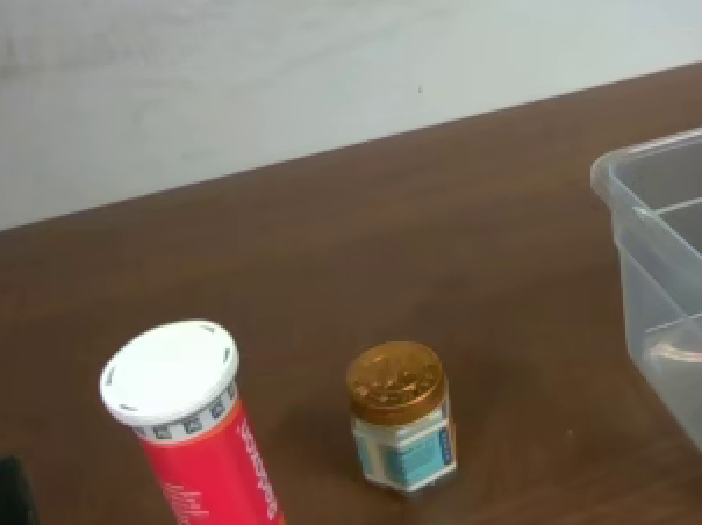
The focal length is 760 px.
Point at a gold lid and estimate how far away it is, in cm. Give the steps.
Location: (396, 375)
Edges: (347, 383), (445, 383)
Size in pixels = 445 - 347 = 98 px
Real size ≈ 3.9 cm
Depth = focal length · real size / size in pixels = 760 · 3.9 / 98 = 30.2 cm
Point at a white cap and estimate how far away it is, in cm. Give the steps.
Location: (175, 365)
Edges: (105, 404), (232, 341)
Size in pixels = √((232 - 105)² + (404 - 341)²) = 142 px
Real size ≈ 3.2 cm
Depth = focal length · real size / size in pixels = 760 · 3.2 / 142 = 17.1 cm
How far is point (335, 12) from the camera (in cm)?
58.3
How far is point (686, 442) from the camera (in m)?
0.306
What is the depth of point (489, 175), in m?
0.544
